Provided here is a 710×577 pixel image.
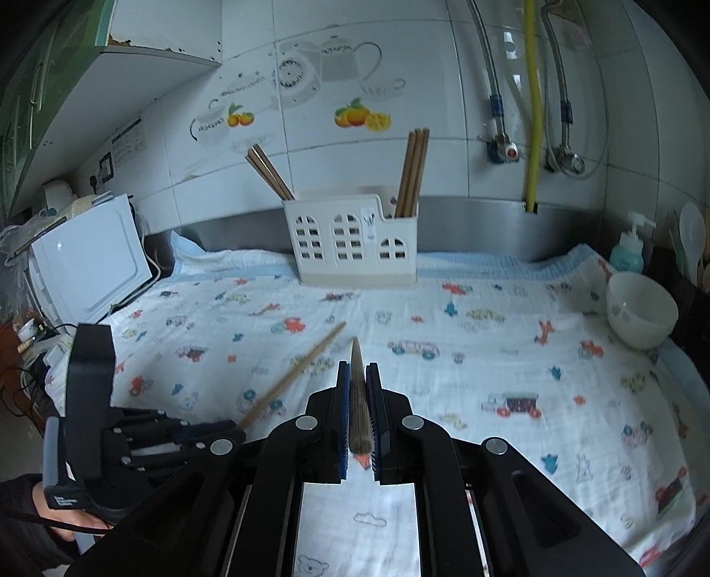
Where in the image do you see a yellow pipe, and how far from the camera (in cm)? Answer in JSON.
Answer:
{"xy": [536, 111], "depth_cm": 29.8}

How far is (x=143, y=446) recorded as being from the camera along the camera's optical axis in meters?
0.139

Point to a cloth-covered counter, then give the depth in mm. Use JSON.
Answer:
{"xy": [510, 355], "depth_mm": 254}

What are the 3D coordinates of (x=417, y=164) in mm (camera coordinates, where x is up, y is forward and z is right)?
(154, 272, 71)

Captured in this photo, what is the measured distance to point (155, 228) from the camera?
1.946 ft

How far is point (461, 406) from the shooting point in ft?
0.704

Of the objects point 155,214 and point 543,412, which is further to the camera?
point 155,214

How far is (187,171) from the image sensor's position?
1.631ft

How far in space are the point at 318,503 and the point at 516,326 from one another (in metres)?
0.286

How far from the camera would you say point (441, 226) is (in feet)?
1.500

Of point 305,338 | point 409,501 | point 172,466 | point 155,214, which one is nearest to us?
point 172,466

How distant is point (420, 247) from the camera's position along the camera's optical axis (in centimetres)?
48.5

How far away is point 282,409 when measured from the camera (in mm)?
234

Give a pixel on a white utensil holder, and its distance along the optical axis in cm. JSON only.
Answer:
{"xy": [351, 240], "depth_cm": 38.0}

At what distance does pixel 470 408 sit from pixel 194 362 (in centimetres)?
31.6

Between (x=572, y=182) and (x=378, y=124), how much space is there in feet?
1.279

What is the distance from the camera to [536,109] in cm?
29.6

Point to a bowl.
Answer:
(641, 311)

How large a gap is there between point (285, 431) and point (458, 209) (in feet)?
1.508

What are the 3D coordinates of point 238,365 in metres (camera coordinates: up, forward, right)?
(-0.073, 0.291, -0.133)

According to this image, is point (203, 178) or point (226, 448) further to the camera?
point (203, 178)
